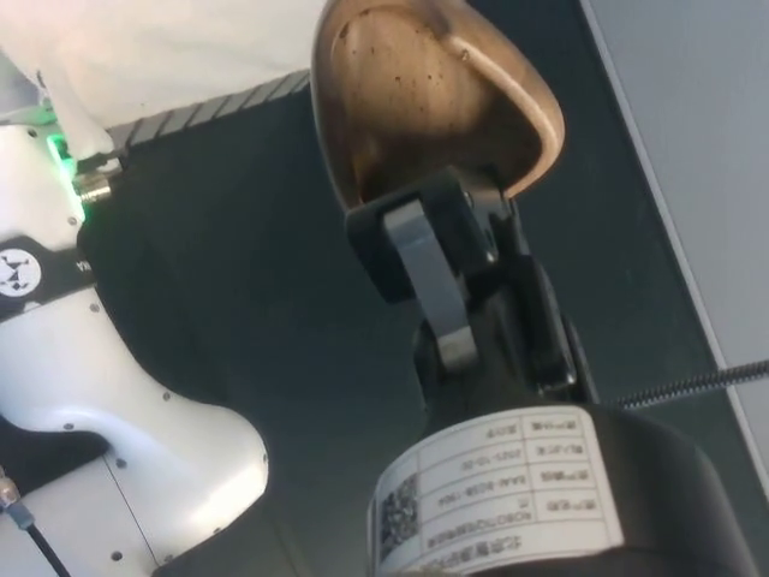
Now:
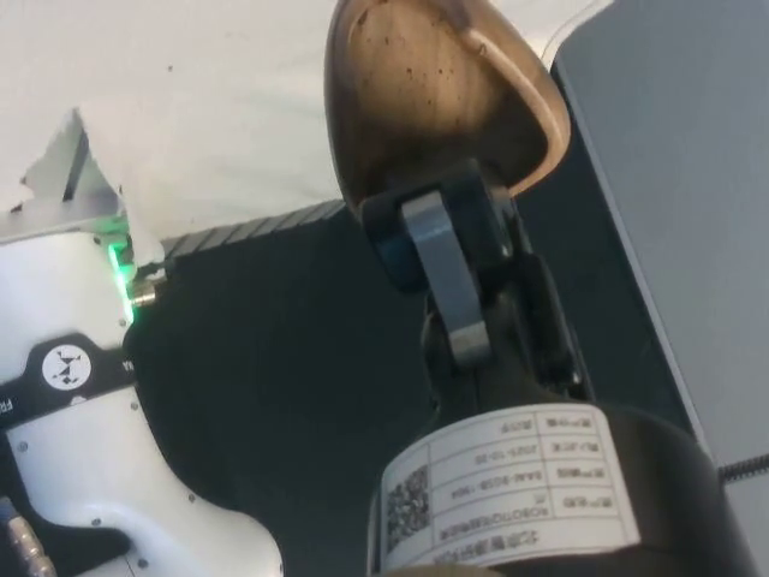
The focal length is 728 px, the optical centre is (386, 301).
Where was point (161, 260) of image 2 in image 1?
[110, 150]
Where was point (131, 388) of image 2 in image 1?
[90, 289]
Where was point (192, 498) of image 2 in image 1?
[167, 396]
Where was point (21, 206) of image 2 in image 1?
out of view
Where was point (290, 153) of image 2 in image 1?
[234, 19]
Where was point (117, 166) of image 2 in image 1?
[29, 48]
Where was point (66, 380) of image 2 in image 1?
[16, 286]
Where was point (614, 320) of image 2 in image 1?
[608, 182]
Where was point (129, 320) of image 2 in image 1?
[79, 218]
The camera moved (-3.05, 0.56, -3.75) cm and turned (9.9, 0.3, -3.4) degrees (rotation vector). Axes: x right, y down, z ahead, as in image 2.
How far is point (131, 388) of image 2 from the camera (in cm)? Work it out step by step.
In image 1: (90, 289)
Lens distortion: small
Without the rotation = (90, 289) rotated by (-9.9, -0.3, 3.4) degrees = (80, 398)
Parallax in x = 80 - 131 = -51 px
Pixels from centre = 80 - 386 = -306 px
Depth = (focal length * move right - pixels from centre * move ahead) / parallax = (728 * (-3.05) - (-306) * (-3.75)) / (-51) = (-2220.4 - 1147.5) / (-51) = -3367.9 / (-51) = 66.0 cm
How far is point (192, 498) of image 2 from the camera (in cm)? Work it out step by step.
In image 1: (167, 396)
Lens distortion: small
Without the rotation = (167, 396) rotated by (-9.9, -0.3, 3.4) degrees = (145, 514)
Parallax in x = 145 - 192 = -47 px
Pixels from centre = 145 - 386 = -241 px
Depth = (focal length * move right - pixels from centre * move ahead) / parallax = (728 * (-3.05) - (-241) * (-3.75)) / (-47) = (-2220.4 - 903.75) / (-47) = -3124.15 / (-47) = 66.5 cm
